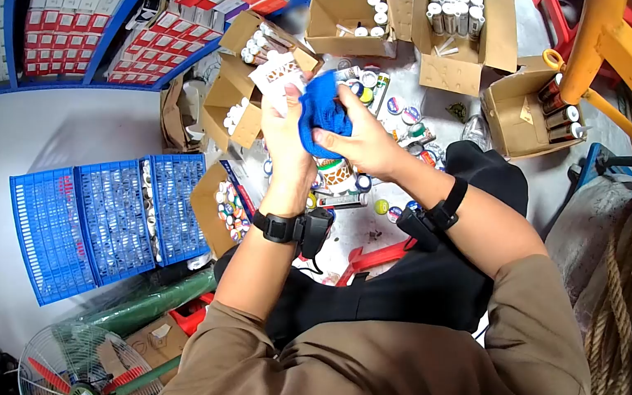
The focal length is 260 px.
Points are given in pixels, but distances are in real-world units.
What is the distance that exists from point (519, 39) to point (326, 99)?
101.4 centimetres

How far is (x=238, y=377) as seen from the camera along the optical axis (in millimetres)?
225

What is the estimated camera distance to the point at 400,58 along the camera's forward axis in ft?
2.922

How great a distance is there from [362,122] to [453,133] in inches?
28.89

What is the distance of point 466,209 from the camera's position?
278 millimetres

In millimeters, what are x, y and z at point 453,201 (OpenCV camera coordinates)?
(174, 5, 289)

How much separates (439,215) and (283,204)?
203 mm

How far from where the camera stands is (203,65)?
151.2 cm

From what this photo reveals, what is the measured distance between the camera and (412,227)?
13.49 inches

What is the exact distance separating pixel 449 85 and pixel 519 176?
424 mm

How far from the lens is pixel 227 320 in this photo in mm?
313

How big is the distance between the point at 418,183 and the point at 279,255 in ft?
0.684

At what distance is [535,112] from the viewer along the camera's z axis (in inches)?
25.76

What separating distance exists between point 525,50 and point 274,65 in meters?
1.054

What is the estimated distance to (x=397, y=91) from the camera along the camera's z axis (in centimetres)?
90.7

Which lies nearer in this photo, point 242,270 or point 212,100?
point 242,270

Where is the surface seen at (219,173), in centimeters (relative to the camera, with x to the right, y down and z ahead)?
(-58.2, -14.5, 145.1)

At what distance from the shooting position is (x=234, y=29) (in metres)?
0.931

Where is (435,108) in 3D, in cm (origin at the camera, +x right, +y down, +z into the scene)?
(45.4, -33.8, 84.8)
